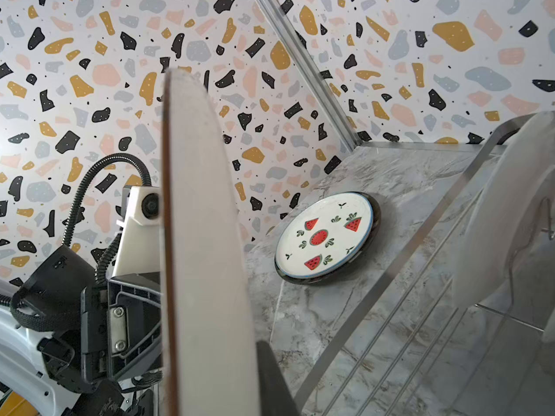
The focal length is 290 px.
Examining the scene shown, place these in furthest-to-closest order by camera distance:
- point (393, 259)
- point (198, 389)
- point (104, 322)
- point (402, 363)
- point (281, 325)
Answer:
point (281, 325) → point (393, 259) → point (402, 363) → point (104, 322) → point (198, 389)

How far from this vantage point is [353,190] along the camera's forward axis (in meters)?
0.686

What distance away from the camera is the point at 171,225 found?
0.196 ft

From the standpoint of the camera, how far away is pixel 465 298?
291 millimetres

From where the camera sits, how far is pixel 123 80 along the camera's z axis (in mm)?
654

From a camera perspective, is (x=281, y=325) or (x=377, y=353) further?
(x=281, y=325)

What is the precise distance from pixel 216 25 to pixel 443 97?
1.738ft

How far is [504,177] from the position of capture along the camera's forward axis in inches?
9.74

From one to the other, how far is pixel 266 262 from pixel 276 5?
1.957 ft

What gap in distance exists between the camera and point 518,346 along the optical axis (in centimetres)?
32.6

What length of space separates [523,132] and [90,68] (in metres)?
0.773

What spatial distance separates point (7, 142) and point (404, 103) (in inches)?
35.00

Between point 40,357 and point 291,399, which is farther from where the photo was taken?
point 40,357

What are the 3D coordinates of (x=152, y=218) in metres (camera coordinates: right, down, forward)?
(-0.110, 0.009, 0.245)

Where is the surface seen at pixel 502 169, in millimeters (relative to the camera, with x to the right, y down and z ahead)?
(165, -28, 245)

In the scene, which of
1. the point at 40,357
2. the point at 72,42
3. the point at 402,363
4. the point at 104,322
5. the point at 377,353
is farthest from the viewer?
the point at 72,42

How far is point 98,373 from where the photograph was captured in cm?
20.8

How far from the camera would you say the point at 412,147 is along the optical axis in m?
0.699

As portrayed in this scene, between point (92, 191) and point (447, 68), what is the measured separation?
77.6cm

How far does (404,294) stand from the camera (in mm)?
423

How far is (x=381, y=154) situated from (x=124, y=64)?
0.650 m

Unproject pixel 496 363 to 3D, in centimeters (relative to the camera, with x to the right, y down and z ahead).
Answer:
(20.6, 13.9, 32.7)
